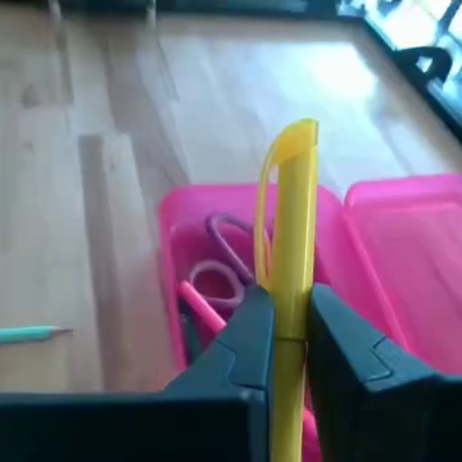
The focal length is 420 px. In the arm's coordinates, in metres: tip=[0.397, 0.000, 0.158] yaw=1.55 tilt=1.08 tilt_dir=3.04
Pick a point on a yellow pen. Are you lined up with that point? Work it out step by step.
Yellow pen: at (291, 193)
Going straight down, the gripper lands at: (284, 303)
Error right in the image ≈ -0.003 m
Error up in the image ≈ 0.015 m
Image right, in the arm's axes = (cos(yaw), sin(yaw)) = (cos(1.55), sin(1.55)) = (0.021, 1.000)
Image up, in the arm's axes = (-sin(yaw), cos(yaw)) = (-1.000, 0.021)
Move = error right × image right + error up × image up = -0.003 × (0.021, 1.000) + 0.015 × (-1.000, 0.021) = (-0.015, -0.003) m
New position = tip + move = (0.397, 0.000) + (-0.015, -0.003) = (0.382, -0.003) m
Length of the move = √((-0.015)² + (-0.003)²) = 0.015 m
Lined up (within 0.02 m)? 0.015 < 0.02, so yes
